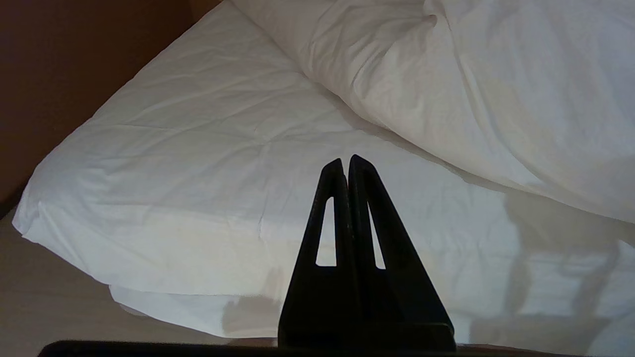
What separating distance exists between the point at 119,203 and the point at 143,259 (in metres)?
0.11

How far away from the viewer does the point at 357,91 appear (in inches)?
19.90

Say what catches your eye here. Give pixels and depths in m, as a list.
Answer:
- duvet [471,89]: 0.404 m

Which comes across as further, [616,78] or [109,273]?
[109,273]

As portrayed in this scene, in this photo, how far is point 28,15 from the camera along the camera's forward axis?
120.4 cm

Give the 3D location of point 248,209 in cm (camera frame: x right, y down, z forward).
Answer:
(-9.6, 3.7, 45.4)

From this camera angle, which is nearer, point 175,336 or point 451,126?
point 451,126

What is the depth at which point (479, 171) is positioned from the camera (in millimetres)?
441

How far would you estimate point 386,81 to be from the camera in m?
0.47

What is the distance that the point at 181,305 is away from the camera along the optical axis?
0.58 meters

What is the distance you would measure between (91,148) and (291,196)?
0.35m

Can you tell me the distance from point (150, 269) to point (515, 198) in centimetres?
57.7

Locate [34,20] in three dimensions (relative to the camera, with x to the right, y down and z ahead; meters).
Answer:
(-1.066, -0.613, 1.227)

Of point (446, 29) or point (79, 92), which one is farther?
point (79, 92)

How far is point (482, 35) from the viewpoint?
1.273ft

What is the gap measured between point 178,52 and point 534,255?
82.8 centimetres

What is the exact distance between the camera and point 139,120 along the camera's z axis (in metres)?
0.57

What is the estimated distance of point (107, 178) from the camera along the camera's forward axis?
0.49 m
